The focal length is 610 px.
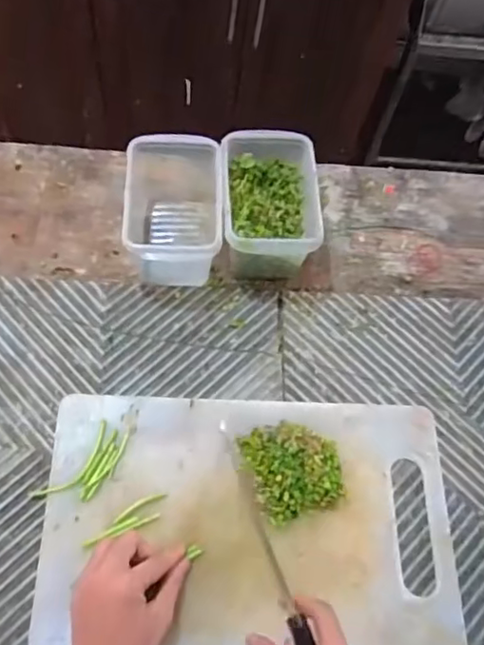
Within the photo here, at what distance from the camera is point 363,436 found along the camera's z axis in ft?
2.114

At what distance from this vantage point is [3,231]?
730 millimetres

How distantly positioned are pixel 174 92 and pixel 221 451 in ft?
3.681

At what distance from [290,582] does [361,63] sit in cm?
111.3

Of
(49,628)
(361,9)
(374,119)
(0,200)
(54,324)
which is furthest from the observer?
(374,119)

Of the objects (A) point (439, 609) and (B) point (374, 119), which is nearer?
(A) point (439, 609)

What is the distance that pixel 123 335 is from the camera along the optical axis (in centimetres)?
67.2

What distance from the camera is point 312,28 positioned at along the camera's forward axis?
4.126ft

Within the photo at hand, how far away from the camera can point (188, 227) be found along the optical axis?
2.450 ft

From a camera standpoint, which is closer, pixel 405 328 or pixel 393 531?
pixel 393 531

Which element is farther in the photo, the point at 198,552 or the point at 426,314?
the point at 426,314

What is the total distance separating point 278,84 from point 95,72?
45.0cm

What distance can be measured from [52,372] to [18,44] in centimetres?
110.2

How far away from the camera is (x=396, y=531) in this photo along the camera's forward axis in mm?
602

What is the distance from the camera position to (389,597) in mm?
577

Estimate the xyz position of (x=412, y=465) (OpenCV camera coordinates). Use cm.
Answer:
(17.6, 14.9, 63.3)

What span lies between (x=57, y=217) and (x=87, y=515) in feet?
1.205

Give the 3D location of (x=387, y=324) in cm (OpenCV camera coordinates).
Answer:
(16.8, 0.4, 71.0)

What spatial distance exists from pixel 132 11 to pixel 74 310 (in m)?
0.935

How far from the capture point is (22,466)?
596 mm

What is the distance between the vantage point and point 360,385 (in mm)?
671

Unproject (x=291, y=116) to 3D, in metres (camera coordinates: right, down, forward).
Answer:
(0.112, -0.473, 1.416)

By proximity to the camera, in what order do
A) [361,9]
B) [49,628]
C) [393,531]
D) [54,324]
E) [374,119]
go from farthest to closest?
1. [374,119]
2. [361,9]
3. [54,324]
4. [393,531]
5. [49,628]
